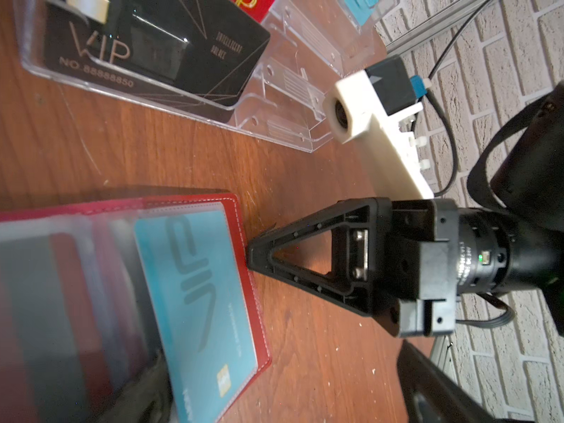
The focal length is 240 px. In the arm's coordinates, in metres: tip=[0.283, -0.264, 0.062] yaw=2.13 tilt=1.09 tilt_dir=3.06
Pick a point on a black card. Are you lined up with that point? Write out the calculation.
Black card: at (153, 48)
Where the gripper would land if lowered straight down: (223, 347)
Error right in the picture ≈ -0.060 m
Error up in the picture ≈ 0.115 m
Picture right, in the arm's axes = (cos(yaw), sin(yaw)) = (cos(2.13), sin(2.13)) = (-0.531, 0.848)
Picture up, in the arm's axes = (-sin(yaw), cos(yaw)) = (-0.848, -0.531)
Move = error right · picture right + error up · picture up = -0.060 · (-0.531, 0.848) + 0.115 · (-0.848, -0.531) = (-0.066, -0.112) m
Target = tip + move = (0.283, -0.264) + (-0.066, -0.112) = (0.217, -0.376) m
Length of the move = √((-0.066)² + (-0.112)²) = 0.130 m
Lined up (within 0.02 m)? 0.130 ≥ 0.02, so no
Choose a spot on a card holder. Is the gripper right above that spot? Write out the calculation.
Card holder: at (209, 282)
Where the gripper would land if lowered straight down: (223, 347)
Error right in the picture ≈ -0.012 m
Error up in the picture ≈ 0.029 m
Picture right, in the arm's axes = (cos(yaw), sin(yaw)) = (cos(2.13), sin(2.13)) = (-0.531, 0.848)
Picture up, in the arm's axes = (-sin(yaw), cos(yaw)) = (-0.848, -0.531)
Move = error right · picture right + error up · picture up = -0.012 · (-0.531, 0.848) + 0.029 · (-0.848, -0.531) = (-0.018, -0.026) m
Target = tip + move = (0.283, -0.264) + (-0.018, -0.026) = (0.265, -0.290) m
Length of the move = √((-0.018)² + (-0.026)²) = 0.032 m
Lined up (within 0.02 m)? 0.032 ≥ 0.02, so no
